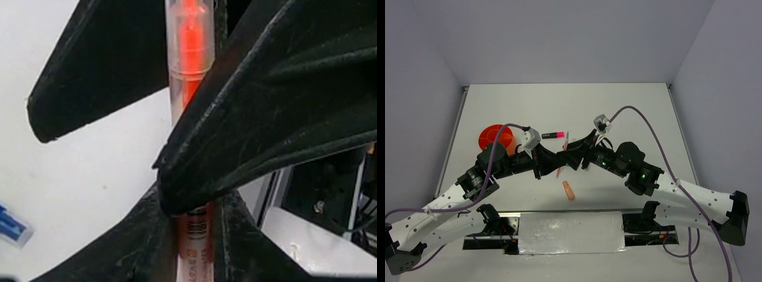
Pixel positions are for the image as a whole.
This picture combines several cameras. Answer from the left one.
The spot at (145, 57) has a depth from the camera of 16.0 cm.
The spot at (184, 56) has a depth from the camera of 11.3 cm.
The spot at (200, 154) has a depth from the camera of 11.0 cm.
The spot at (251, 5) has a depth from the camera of 11.4 cm.
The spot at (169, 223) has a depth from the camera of 12.3 cm.
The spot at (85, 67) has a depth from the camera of 14.6 cm.
